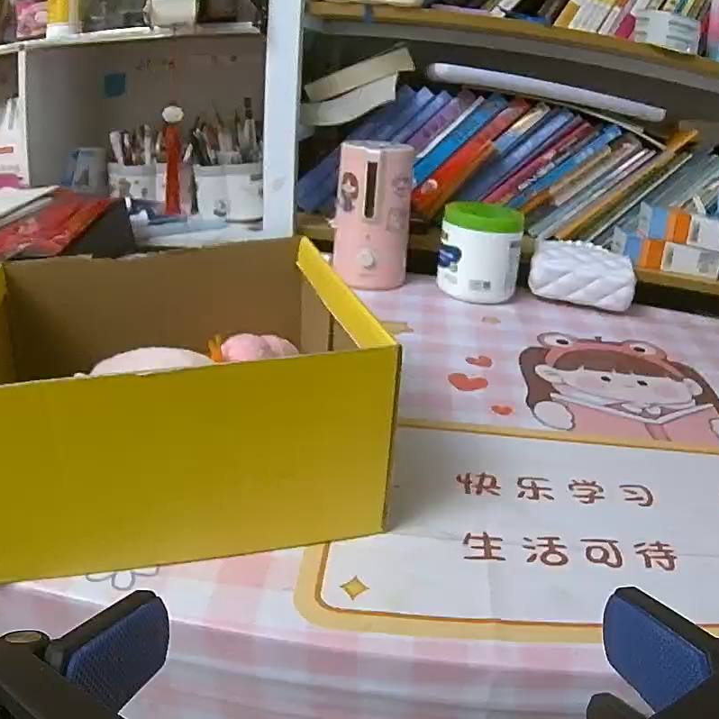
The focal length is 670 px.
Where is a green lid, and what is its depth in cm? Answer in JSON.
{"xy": [482, 218], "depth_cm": 71.7}
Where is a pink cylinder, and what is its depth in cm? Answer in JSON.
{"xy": [373, 214], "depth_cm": 73.2}
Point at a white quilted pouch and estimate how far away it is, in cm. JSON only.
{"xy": [582, 276], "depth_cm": 76.1}
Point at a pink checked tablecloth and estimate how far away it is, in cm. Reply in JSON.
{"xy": [242, 668], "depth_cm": 33.5}
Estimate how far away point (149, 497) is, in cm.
33.2
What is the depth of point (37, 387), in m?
0.28
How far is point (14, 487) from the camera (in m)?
0.30
